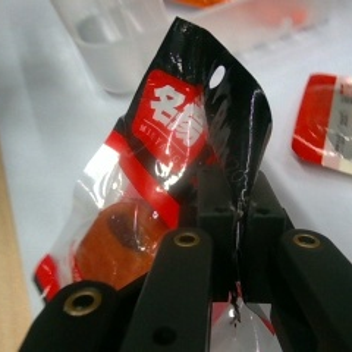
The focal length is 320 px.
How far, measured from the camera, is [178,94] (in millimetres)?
117

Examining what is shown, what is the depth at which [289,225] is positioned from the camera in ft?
0.265

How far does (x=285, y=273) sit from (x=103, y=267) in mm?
71

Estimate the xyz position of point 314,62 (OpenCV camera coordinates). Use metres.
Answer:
(0.111, -0.091, 0.247)

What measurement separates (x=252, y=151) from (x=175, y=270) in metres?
0.047

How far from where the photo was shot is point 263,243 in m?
0.078

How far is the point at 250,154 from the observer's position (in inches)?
3.71

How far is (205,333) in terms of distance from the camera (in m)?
0.048

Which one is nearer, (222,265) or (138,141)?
(222,265)

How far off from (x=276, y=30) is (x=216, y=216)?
0.229 metres

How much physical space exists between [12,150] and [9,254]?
0.239 ft

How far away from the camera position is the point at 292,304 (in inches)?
2.66

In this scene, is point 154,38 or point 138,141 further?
point 154,38

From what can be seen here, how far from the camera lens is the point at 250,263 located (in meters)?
0.080

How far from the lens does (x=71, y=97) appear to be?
0.840 ft

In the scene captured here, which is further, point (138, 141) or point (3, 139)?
point (3, 139)

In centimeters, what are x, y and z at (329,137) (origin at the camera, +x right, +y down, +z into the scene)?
(9.4, -2.4, 19.0)
